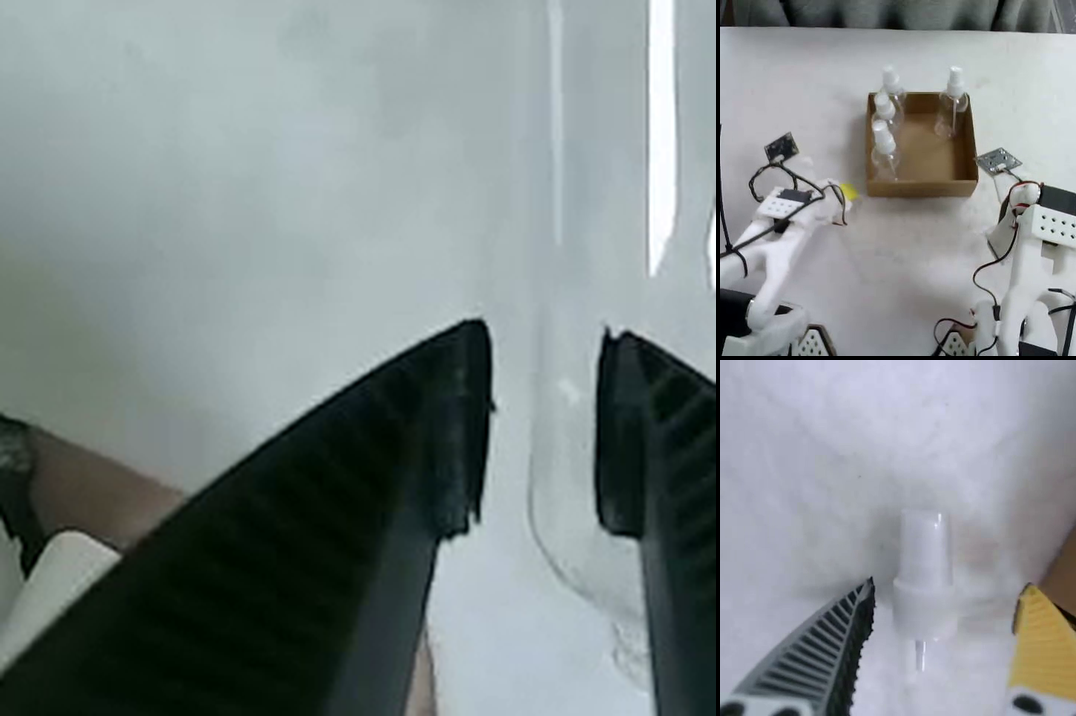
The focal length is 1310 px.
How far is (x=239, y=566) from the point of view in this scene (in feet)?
0.349

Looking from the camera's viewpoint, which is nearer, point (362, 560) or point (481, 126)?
point (362, 560)

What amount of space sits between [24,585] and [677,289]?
0.351 feet

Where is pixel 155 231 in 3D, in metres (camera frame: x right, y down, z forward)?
(-0.028, -0.018, 0.192)

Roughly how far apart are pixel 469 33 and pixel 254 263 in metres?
0.047

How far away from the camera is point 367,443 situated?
0.397 ft

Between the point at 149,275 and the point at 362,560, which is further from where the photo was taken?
the point at 149,275

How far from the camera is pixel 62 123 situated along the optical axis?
0.608 ft

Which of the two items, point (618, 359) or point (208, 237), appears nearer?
point (618, 359)

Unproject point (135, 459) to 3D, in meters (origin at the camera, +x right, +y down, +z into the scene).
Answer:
(-0.034, 0.015, 0.214)

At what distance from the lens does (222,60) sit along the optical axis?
17.6 centimetres

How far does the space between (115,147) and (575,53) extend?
6.4cm

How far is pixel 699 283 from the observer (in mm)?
180

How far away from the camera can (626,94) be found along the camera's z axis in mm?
168

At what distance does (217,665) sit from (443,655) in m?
0.144

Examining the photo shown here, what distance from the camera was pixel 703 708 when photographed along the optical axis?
0.089 m

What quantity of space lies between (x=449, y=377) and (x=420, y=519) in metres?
0.015

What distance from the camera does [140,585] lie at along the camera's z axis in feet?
0.343

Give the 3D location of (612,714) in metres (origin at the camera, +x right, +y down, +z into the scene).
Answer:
(0.045, 0.063, 0.236)

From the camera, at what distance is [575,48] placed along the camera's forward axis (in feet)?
0.544

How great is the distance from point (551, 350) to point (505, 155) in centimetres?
3.2
